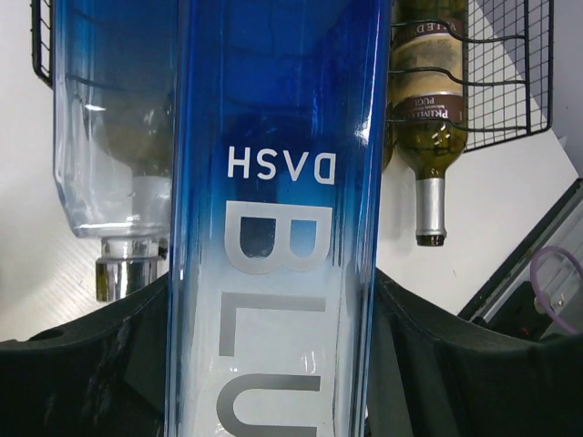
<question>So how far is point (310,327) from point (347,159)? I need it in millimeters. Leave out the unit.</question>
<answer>48</answer>
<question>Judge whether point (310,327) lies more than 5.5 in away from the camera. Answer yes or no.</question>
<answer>no</answer>
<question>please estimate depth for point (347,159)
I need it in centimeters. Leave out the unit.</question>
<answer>10.1</answer>
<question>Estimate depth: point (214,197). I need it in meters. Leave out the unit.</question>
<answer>0.098</answer>
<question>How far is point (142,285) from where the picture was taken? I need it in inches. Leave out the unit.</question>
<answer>7.2</answer>
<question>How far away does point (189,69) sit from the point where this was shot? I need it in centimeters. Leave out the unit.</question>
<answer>9.7</answer>
